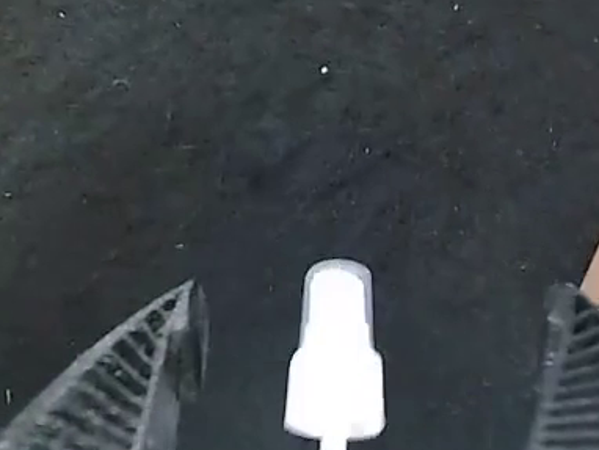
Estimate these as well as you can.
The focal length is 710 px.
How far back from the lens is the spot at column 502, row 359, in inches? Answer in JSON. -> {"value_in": 7.5}
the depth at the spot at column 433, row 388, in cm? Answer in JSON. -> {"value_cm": 18.8}
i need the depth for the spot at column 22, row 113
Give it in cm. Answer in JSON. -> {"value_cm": 20.5}
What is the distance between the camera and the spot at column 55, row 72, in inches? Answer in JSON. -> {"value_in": 8.2}
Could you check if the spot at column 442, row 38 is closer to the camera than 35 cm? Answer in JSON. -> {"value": true}
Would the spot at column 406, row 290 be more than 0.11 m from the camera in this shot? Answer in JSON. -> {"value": true}
